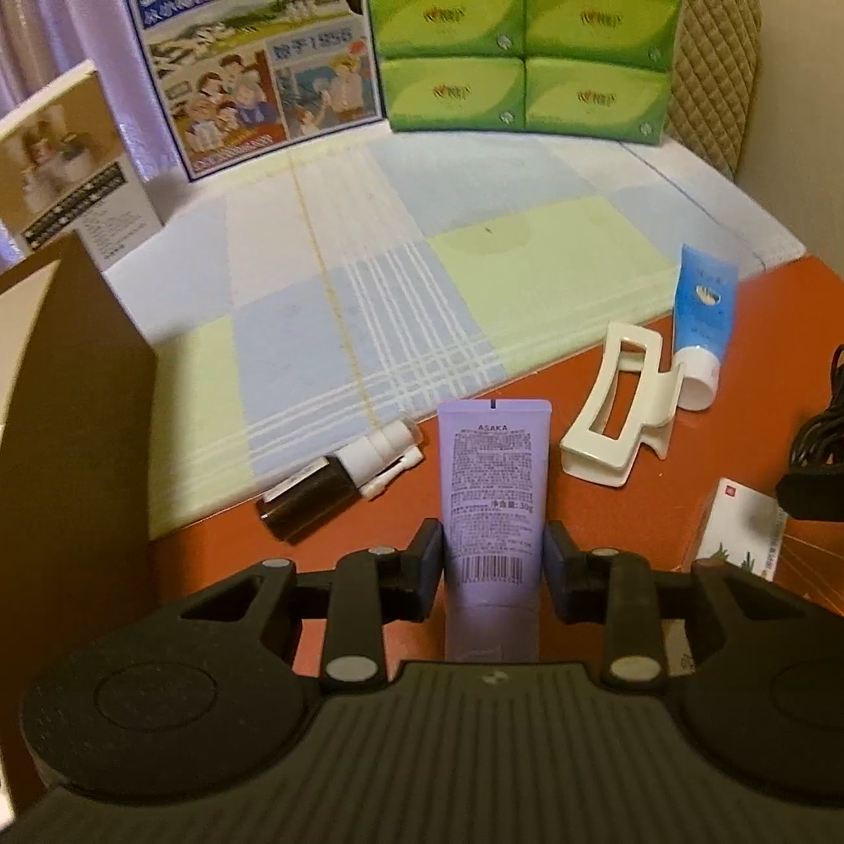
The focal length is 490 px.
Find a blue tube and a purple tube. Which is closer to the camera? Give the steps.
Blue tube: pixel (705, 294), depth: about 29.2 cm
Purple tube: pixel (493, 441), depth: about 16.4 cm
Compare the depths: 16.4 < 29.2
Closer: purple tube
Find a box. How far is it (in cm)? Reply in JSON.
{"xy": [428, 92], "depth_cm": 37.6}
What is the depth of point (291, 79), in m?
0.36
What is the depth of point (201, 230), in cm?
35.0
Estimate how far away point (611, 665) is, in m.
0.06
